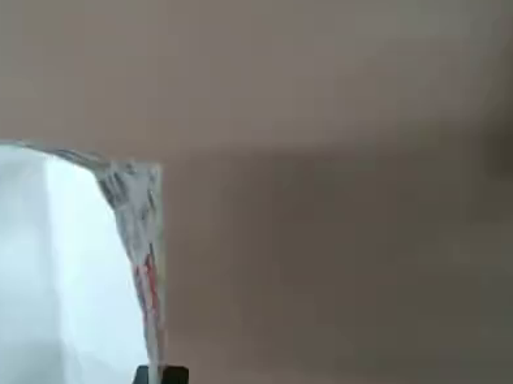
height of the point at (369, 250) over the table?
0.0 centimeters.
